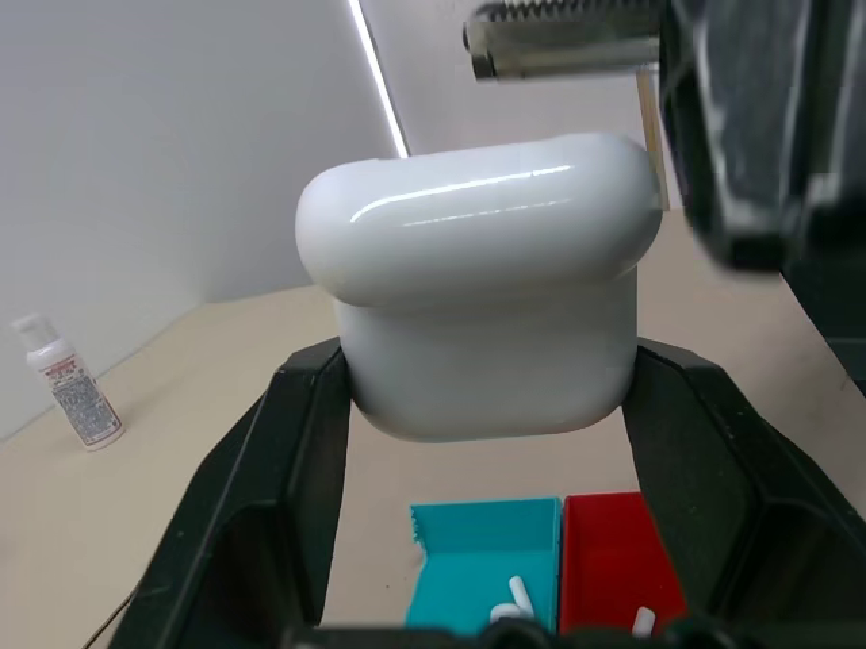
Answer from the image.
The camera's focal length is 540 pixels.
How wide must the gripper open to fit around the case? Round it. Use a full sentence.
Side to side, the width of the case is about 2 inches.
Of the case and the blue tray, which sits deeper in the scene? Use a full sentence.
In this photo, of the case and the blue tray, the more distant one is the blue tray.
